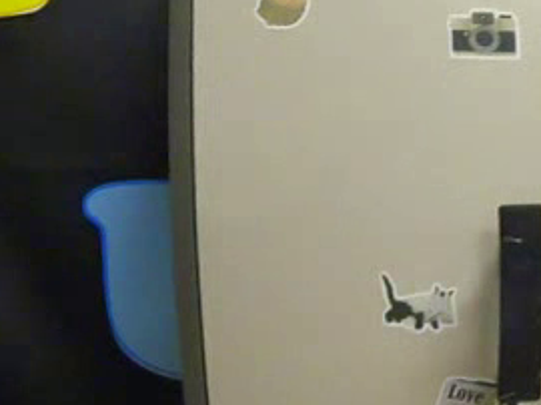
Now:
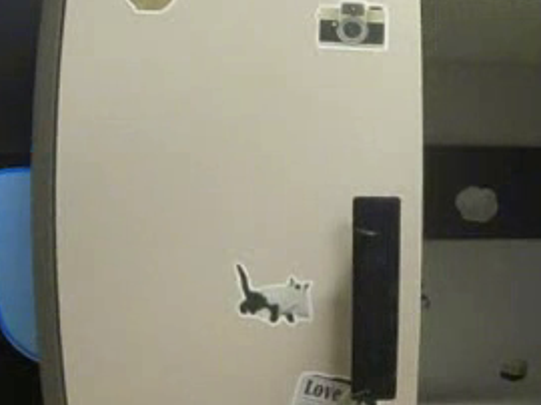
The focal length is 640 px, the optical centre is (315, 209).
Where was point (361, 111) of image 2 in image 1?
[497, 119]
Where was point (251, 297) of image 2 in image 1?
[396, 306]
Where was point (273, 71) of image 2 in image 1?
[407, 82]
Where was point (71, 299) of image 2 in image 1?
[213, 312]
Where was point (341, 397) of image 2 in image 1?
[484, 400]
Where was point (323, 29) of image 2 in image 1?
[455, 39]
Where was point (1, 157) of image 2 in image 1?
[105, 170]
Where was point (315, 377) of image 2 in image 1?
[459, 382]
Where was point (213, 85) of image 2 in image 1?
[350, 97]
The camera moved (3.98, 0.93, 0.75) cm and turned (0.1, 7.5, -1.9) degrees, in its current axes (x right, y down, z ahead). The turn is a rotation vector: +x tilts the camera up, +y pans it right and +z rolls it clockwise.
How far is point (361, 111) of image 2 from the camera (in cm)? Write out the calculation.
In image 1: (497, 119)
Lens distortion: too large to triangulate
Depth by eye ~ 42.8 cm
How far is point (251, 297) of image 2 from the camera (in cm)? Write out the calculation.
In image 1: (396, 306)
Lens distortion: too large to triangulate
Depth by eye ~ 43.1 cm
